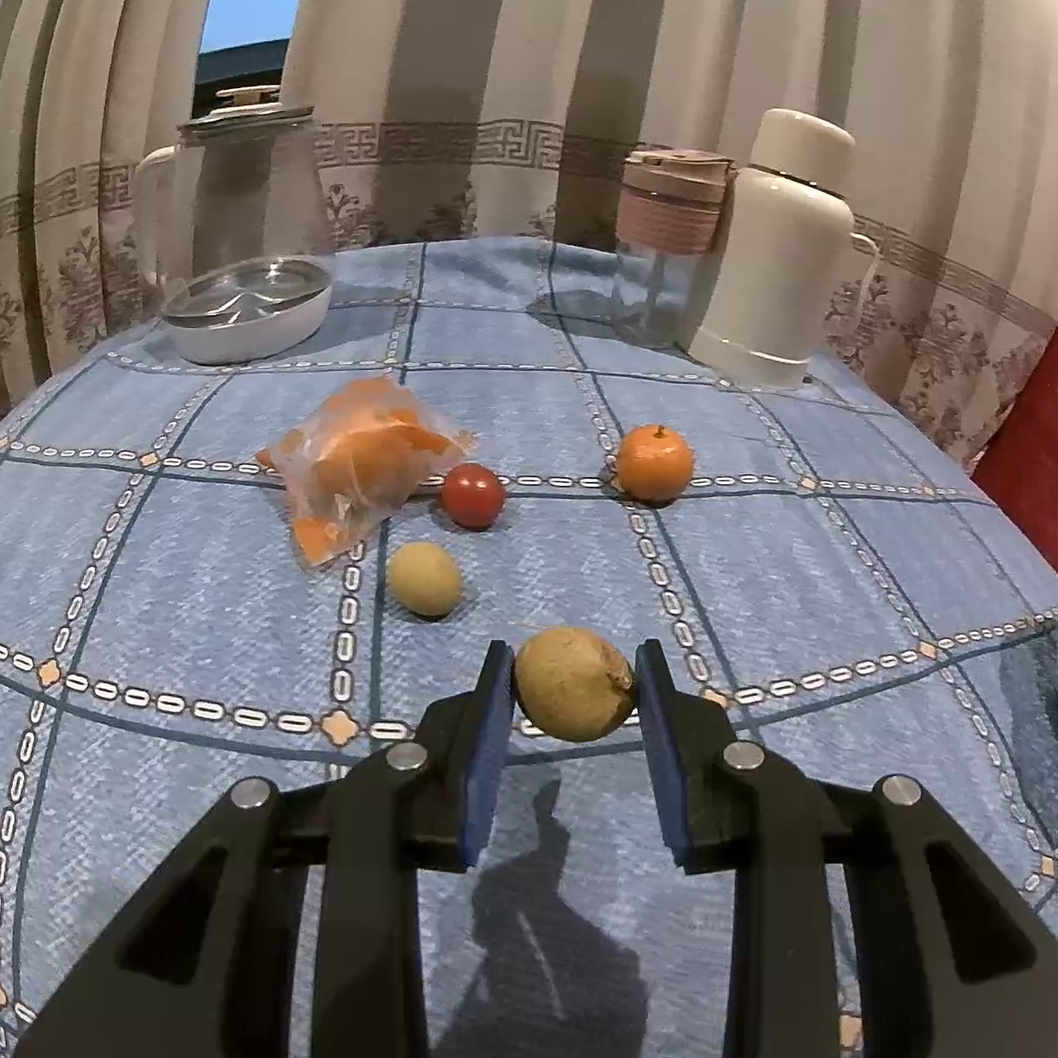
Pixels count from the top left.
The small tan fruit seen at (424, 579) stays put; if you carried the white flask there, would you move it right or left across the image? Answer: left
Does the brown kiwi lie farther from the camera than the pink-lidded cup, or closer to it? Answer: closer
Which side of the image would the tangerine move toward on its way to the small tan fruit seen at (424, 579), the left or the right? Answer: left
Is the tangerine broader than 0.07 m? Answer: No
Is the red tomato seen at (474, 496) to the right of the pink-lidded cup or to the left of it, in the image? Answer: left
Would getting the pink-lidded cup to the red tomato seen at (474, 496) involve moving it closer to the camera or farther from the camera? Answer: closer
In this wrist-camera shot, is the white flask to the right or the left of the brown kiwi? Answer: right
